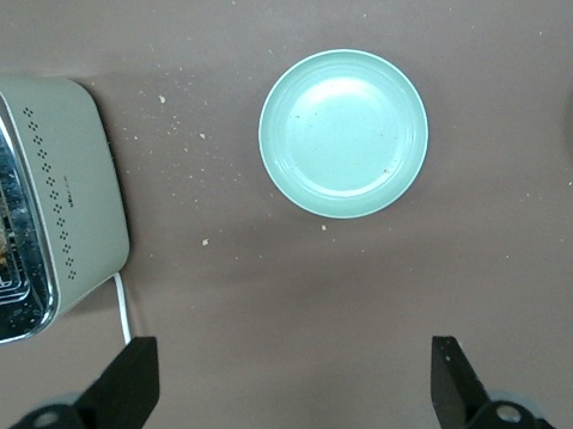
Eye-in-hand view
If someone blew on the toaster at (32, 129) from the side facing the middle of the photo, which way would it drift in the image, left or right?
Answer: left
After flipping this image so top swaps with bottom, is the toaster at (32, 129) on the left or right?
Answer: left
